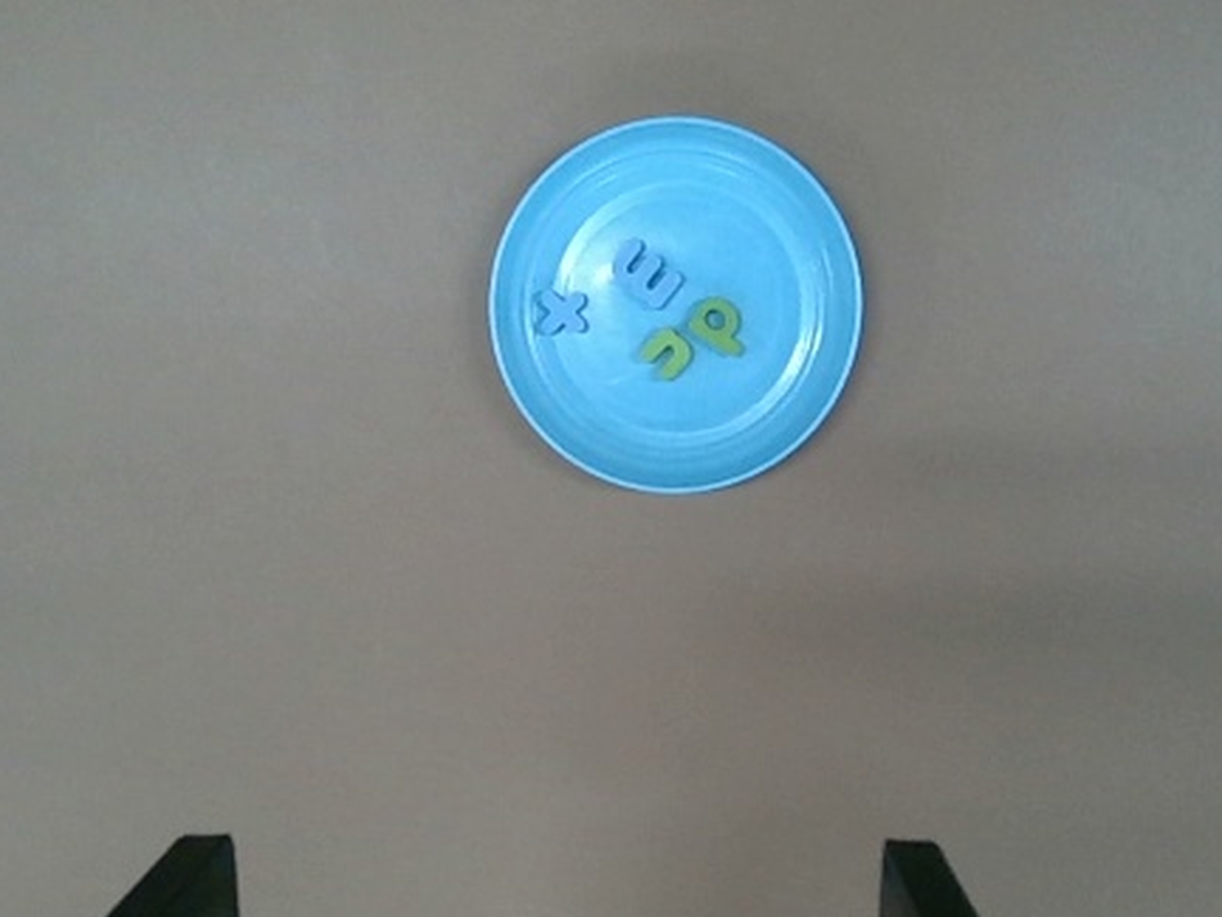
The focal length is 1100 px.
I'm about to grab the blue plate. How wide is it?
19.7 cm.
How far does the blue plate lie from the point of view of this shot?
60.1 cm.
